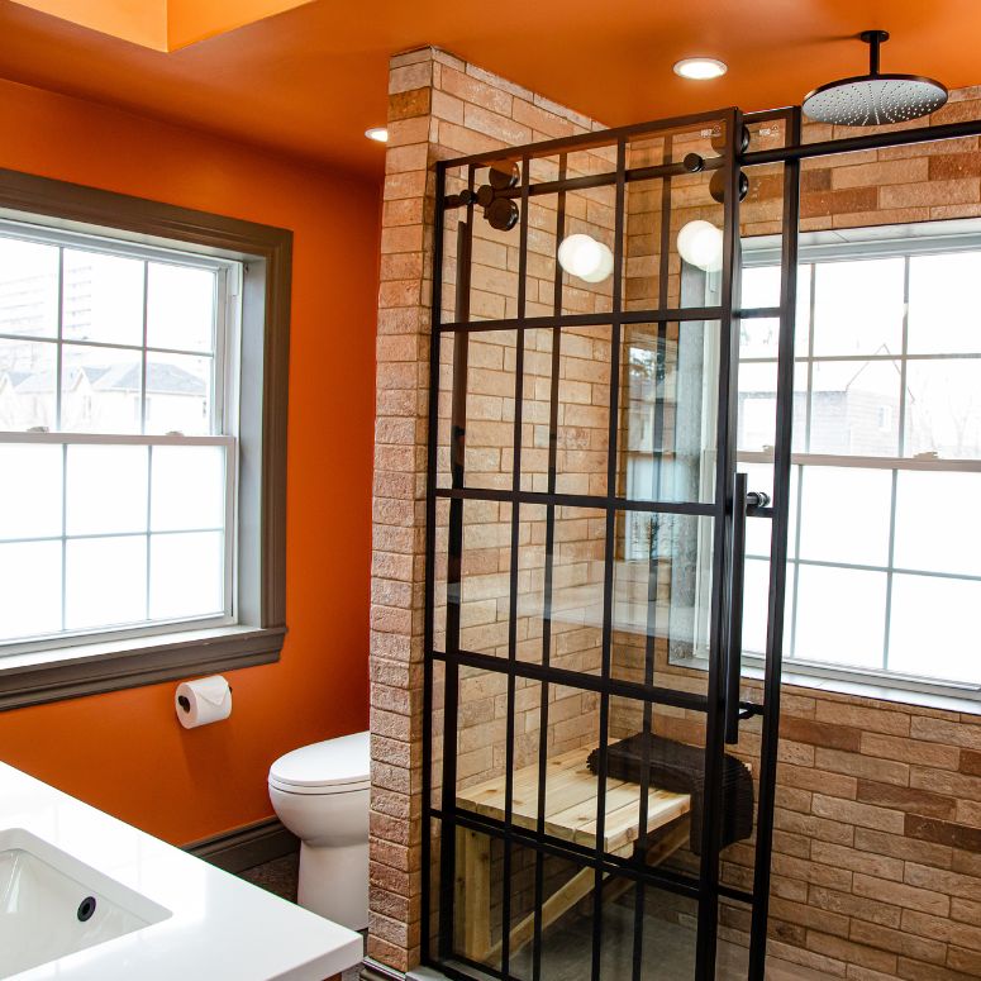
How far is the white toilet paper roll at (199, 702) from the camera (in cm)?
331.6
